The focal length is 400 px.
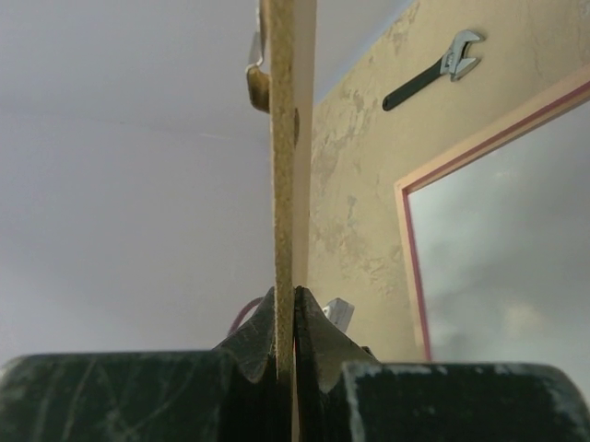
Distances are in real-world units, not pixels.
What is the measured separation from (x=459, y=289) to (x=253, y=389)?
47.6cm

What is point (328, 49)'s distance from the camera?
0.706 meters

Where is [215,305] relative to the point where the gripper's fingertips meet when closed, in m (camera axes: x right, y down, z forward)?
(-0.186, 0.170, 0.790)

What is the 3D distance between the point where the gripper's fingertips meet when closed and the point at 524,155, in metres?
0.357

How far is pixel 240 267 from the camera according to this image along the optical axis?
0.980m

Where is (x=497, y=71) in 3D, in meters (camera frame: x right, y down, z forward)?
(0.223, -0.165, 0.439)

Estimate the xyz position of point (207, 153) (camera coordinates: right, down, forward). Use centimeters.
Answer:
(-22.0, -17.1, 101.4)

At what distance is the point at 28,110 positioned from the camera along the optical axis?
2.854ft

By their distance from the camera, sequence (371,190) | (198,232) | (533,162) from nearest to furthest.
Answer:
(533,162) < (371,190) < (198,232)

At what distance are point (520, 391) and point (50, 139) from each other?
103.1 centimetres

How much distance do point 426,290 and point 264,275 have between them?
0.542 metres

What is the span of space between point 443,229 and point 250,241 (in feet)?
1.934

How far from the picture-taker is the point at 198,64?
2.432 ft

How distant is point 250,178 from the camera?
1043 millimetres

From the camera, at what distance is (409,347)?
0.544 metres

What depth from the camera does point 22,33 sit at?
2.122ft

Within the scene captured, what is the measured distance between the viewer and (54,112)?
878mm

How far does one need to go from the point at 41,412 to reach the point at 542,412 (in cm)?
3.8

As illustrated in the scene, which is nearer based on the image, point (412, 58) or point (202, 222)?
point (412, 58)

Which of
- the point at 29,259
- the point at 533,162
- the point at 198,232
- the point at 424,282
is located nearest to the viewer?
the point at 533,162

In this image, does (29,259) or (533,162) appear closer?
(533,162)

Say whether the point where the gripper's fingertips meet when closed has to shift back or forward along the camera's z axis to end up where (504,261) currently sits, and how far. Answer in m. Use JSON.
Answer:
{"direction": "forward", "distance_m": 0.267}

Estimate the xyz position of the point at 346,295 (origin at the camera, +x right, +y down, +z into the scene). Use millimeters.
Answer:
(90, 131, 705)

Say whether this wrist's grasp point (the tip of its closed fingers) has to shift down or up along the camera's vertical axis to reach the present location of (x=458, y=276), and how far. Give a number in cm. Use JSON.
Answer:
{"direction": "down", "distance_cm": 3.8}

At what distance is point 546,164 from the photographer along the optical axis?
0.379 m

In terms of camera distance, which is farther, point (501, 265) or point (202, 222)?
point (202, 222)

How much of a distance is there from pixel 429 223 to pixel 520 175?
0.455ft
